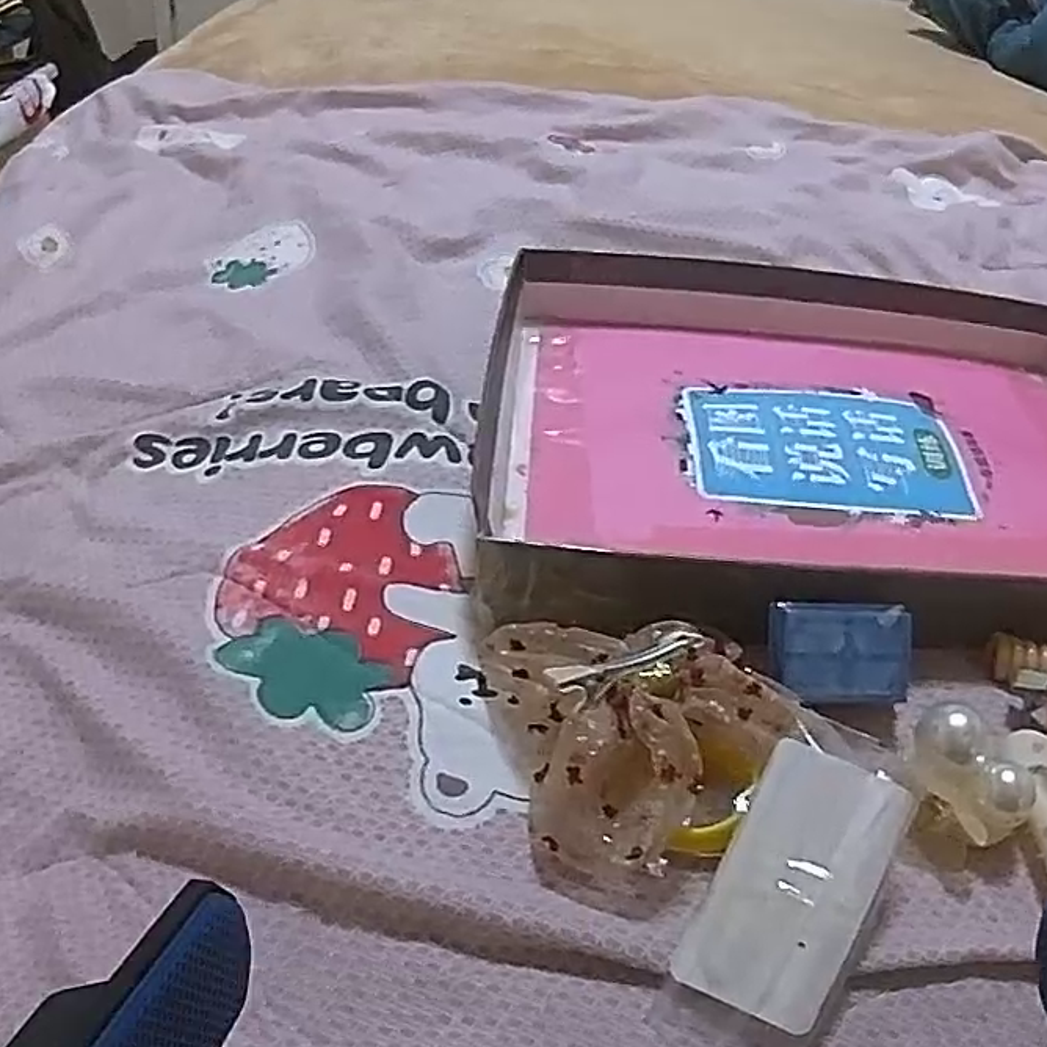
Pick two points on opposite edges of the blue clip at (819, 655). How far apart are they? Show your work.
Physical size ~ 4.6 cm
Edge pixels: (768, 654), (913, 659)
Size in the image = sqrt((913 - 768)**2 + (659 - 654)**2) = 145 px
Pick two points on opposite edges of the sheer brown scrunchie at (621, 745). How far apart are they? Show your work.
Physical size ~ 7.9 cm
Edge pixels: (518, 770), (777, 685)
Size in the image = sqrt((777 - 518)**2 + (770 - 685)**2) = 273 px
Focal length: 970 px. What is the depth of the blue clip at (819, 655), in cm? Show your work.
Depth = focal length * physical size / size in the image = 970 * 4.6 / 145 = 30.8 cm
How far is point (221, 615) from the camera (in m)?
0.31
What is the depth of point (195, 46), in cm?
94.2
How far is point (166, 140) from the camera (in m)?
0.61
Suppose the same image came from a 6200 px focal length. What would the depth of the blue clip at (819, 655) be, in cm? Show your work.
Depth = focal length * physical size / size in the image = 6200 * 4.6 / 145 = 196.7 cm
